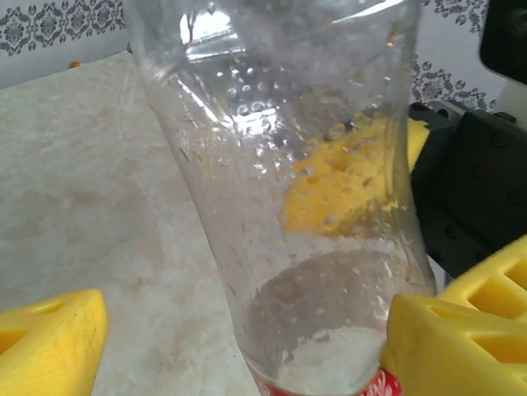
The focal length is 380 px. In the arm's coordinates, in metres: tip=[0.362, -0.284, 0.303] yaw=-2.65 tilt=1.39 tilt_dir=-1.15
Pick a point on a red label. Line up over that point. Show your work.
Red label: at (383, 385)
Where the gripper would land: (247, 310)
Offset right in the image ≈ 0.045 m
Offset up in the image ≈ -0.006 m
Image right, in the arm's axes = (cos(yaw), sin(yaw)) = (cos(-2.65), sin(-2.65)) = (-0.882, -0.472)
Image up, in the arm's axes = (-sin(yaw), cos(yaw)) = (0.472, -0.882)
Move = offset right · image right + offset up · image up = 0.045 · (-0.882, -0.472) + (-0.006) · (0.472, -0.882) = (-0.043, -0.016) m
New position = tip + move = (0.362, -0.284) + (-0.043, -0.016) = (0.319, -0.300) m
Distance to move = √((-0.043)² + (-0.016)²) = 0.046 m
Lined up already (within 0.02 m)? 0.046 ≥ 0.02, so no
